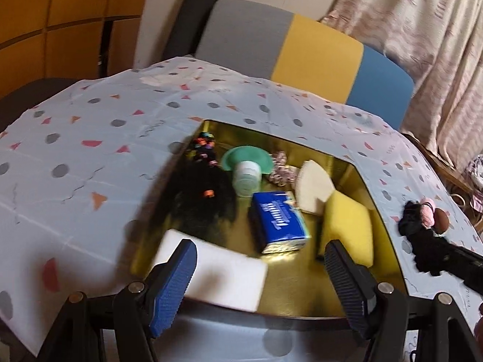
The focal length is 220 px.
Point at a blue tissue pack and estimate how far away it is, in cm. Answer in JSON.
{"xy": [280, 229], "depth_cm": 24.0}
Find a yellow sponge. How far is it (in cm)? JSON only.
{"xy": [347, 219], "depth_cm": 27.7}
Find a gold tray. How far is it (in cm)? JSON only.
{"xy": [298, 288], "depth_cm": 22.3}
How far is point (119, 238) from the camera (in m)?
0.200
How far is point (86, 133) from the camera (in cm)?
29.8
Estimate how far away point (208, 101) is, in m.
0.522
